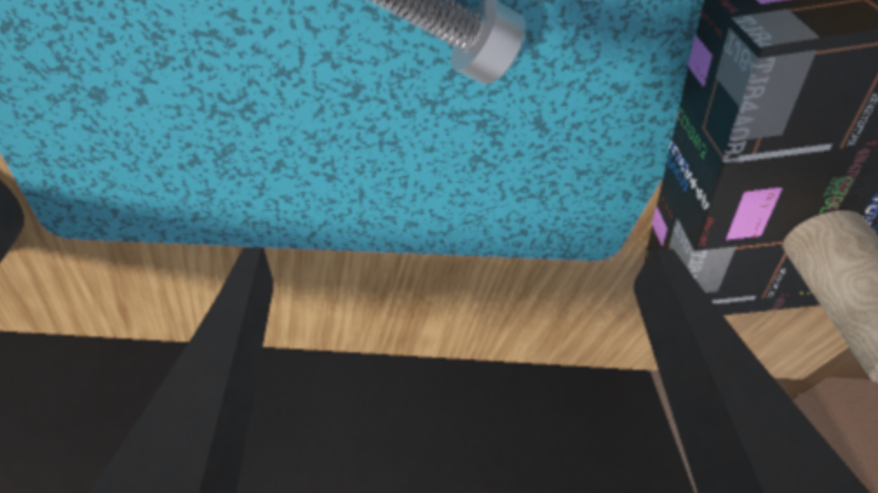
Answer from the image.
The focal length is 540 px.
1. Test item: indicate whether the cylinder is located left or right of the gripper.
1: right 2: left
1
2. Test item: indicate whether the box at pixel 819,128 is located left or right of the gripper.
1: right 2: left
1
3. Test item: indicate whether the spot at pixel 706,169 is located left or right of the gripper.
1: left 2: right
2
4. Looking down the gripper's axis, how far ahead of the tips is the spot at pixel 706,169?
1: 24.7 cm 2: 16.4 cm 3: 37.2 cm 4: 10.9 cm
4
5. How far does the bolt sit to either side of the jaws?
Left by 0.6 cm
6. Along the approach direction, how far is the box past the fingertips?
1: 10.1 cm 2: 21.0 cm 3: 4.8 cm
1
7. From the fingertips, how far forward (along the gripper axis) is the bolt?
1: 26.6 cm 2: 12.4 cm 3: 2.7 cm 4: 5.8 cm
2
